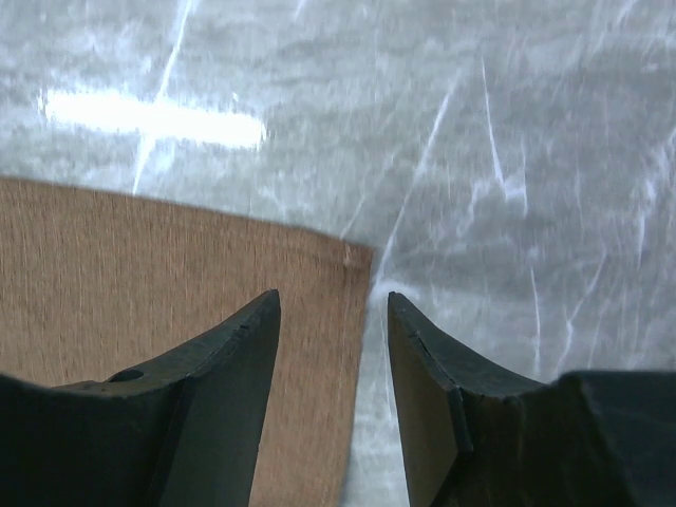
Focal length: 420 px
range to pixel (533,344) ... 20 cm
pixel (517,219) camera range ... 18 cm
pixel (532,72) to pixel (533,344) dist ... 12 cm
